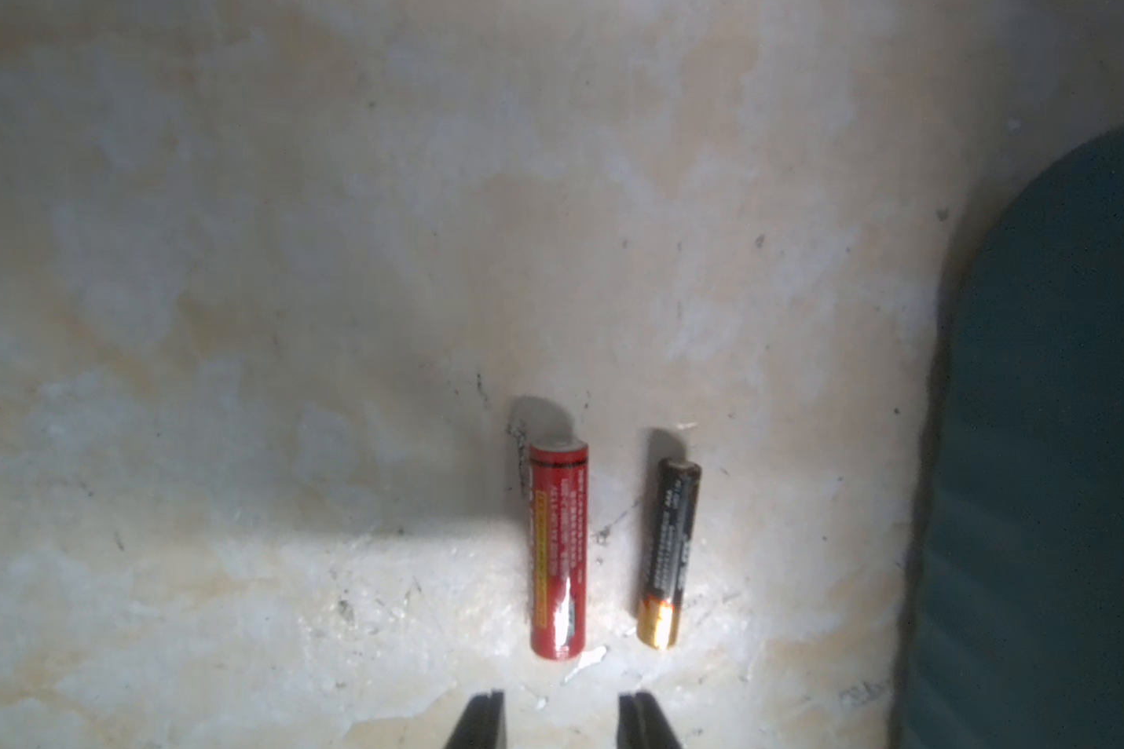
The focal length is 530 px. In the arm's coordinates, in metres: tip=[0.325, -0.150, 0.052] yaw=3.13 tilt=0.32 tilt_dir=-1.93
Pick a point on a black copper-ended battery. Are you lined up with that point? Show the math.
Black copper-ended battery: at (675, 472)
Going straight down, the gripper lands at: (562, 635)
Error right in the image ≈ 0.026 m
Error up in the image ≈ 0.034 m
Image right, in the arm's axes = (cos(yaw), sin(yaw)) = (cos(3.13), sin(3.13)) = (-1.000, 0.012)
Image up, in the arm's axes = (-sin(yaw), cos(yaw)) = (-0.012, -1.000)
Move = error right · image right + error up · image up = 0.026 · (-1.000, 0.012) + 0.034 · (-0.012, -1.000) = (-0.026, -0.034) m
Goal = tip + move = (0.325, -0.150) + (-0.026, -0.034) = (0.299, -0.184) m
Length of the move = √((-0.026)² + (-0.034)²) = 0.043 m
Lined up (within 0.02 m)? 0.043 ≥ 0.02, so no
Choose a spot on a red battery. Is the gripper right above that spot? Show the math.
Red battery: at (559, 459)
Going straight down, the gripper lands at: (562, 635)
Error right in the image ≈ -0.001 m
Error up in the image ≈ 0.039 m
Image right, in the arm's axes = (cos(yaw), sin(yaw)) = (cos(3.13), sin(3.13)) = (-1.000, 0.012)
Image up, in the arm's axes = (-sin(yaw), cos(yaw)) = (-0.012, -1.000)
Move = error right · image right + error up · image up = -0.001 · (-1.000, 0.012) + 0.039 · (-0.012, -1.000) = (0.001, -0.039) m
Goal = tip + move = (0.325, -0.150) + (0.001, -0.039) = (0.326, -0.189) m
Length of the move = √(0.001² + (-0.039)²) = 0.039 m
Lined up (within 0.02 m)? 0.039 ≥ 0.02, so no
